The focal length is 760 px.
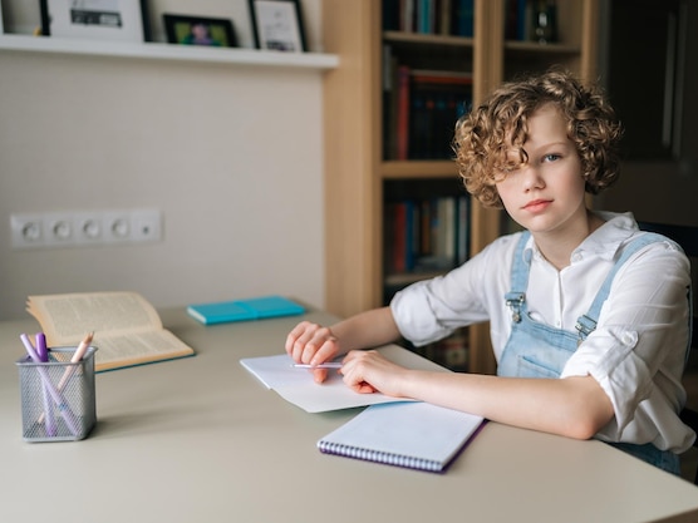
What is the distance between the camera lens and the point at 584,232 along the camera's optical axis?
130 cm

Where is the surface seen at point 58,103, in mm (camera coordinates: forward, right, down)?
(2036, -768, -418)

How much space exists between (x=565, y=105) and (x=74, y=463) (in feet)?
2.97

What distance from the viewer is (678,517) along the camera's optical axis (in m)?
0.77

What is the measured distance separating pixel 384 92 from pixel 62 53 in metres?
0.87

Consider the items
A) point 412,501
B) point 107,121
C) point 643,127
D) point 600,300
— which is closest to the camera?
point 412,501

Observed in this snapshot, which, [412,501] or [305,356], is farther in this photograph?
[305,356]

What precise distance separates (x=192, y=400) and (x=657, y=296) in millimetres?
700

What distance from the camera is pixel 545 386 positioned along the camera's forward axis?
3.23ft

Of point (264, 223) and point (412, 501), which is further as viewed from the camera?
point (264, 223)

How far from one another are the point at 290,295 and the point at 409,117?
663mm

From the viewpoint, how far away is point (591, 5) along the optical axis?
243cm

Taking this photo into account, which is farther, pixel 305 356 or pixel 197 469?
pixel 305 356

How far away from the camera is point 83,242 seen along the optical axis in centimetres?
211

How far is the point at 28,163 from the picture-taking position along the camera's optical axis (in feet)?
6.65

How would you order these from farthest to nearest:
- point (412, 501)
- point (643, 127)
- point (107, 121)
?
point (643, 127)
point (107, 121)
point (412, 501)

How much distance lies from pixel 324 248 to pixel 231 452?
151 cm

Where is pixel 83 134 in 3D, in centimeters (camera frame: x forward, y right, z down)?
(207, -72, -34)

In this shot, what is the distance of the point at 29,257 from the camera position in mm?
2054

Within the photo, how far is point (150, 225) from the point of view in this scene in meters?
2.18

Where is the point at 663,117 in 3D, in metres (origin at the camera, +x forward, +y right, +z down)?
(3.93, 1.63, -0.75)

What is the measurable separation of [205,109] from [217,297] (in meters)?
0.55

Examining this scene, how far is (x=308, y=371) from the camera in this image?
4.17 ft
